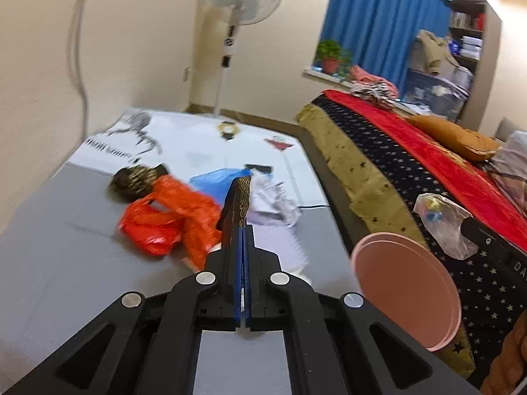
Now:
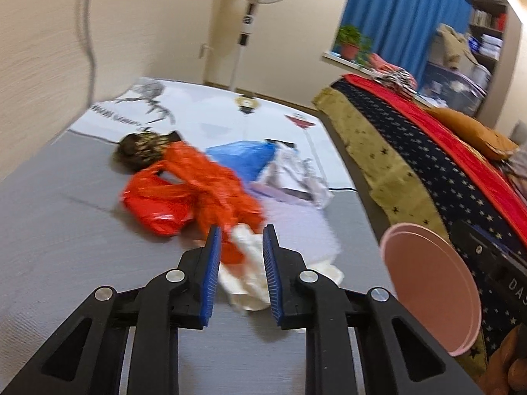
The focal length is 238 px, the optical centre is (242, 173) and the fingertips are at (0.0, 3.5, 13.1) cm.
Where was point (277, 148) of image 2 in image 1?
[252, 175]
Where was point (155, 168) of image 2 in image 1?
[147, 199]
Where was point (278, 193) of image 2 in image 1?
[252, 215]
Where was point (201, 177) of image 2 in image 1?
[185, 205]
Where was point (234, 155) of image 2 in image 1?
[214, 183]
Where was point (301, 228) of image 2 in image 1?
[270, 245]
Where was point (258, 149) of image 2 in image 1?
[237, 176]
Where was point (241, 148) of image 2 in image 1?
[221, 176]
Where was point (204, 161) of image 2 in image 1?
[188, 191]
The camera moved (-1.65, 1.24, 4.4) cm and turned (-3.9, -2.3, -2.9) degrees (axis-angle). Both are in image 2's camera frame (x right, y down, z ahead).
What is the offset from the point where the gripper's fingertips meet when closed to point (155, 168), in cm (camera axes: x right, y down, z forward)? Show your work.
Same point in image 1: (147, 199)
Lens distortion: too large to triangulate
Estimated depth ≈ 21.9 cm
Right of the camera ≈ -8.4 cm
Down from the camera ≈ -0.5 cm
Offset = (right, down, depth) - fingertips = (-8.4, -0.5, 21.9) - (0.0, 3.5, 13.1) = (-8.4, -4.0, 8.8) cm
Between the fingers? no
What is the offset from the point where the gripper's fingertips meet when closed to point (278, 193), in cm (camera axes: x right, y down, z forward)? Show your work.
Same point in image 1: (252, 215)
Lens distortion: small
Without the rotation = (252, 215) rotated by (3.9, 2.3, 2.9) degrees = (260, 199)
Shift in x = 260 - 278 = -18 px
Pixels from centre = 260 - 242 = 18 px
Depth = (focal length × move right - pixels from centre × move ahead) / shift = (238 × (-1.65) - 18 × 4.4) / (-18) = (-392.7 - 79.2) / (-18) = -471.9 / (-18) = 26.2 cm
Right of the camera = (x - centre x) × depth / focal length = (278 - 242) × 26.2 / 238 = 4.0 cm
Down from the camera = (y - centre y) × depth / focal length = (193 - 173) × 26.2 / 238 = 2.2 cm
Offset = (right, down, depth) - fingertips = (4.0, 2.2, 26.2) - (0.0, 3.5, 13.1) = (4.0, -1.3, 13.1) cm
Between the fingers? no
